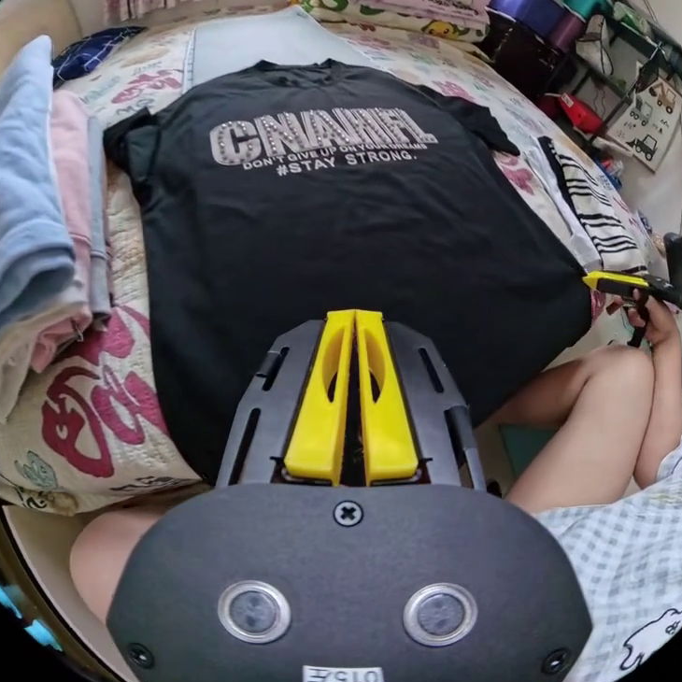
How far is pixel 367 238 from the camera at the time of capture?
275 millimetres

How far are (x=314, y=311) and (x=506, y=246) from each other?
11.63 inches

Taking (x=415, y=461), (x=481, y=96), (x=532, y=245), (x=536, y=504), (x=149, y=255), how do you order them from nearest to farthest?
(x=415, y=461) → (x=149, y=255) → (x=536, y=504) → (x=532, y=245) → (x=481, y=96)

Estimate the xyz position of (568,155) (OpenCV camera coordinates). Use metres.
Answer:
(0.542, -0.421, 0.366)

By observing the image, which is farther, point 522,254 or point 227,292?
point 522,254

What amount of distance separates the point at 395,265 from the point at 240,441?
9.71 inches

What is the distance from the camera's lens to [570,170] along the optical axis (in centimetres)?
36.5

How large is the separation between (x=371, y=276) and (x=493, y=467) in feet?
2.694

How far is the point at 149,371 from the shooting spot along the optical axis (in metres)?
0.206

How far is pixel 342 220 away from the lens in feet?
0.903

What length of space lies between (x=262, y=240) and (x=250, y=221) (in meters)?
0.029

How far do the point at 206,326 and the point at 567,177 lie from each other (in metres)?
0.740

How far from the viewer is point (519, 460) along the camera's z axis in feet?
2.269

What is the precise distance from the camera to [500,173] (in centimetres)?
37.1

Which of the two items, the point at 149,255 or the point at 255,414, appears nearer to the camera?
the point at 255,414

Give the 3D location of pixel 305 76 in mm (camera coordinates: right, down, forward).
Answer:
(-82, -533, 356)

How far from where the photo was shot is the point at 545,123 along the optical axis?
59.5 cm

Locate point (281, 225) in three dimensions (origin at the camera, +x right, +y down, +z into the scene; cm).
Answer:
(-6.5, -12.3, 26.1)

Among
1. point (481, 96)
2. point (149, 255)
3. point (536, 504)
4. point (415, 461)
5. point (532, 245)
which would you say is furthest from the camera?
point (481, 96)

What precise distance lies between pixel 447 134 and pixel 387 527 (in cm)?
57.0

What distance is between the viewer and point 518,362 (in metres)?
0.275

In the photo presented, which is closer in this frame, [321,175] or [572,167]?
[321,175]

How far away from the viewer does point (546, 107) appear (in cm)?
94.9
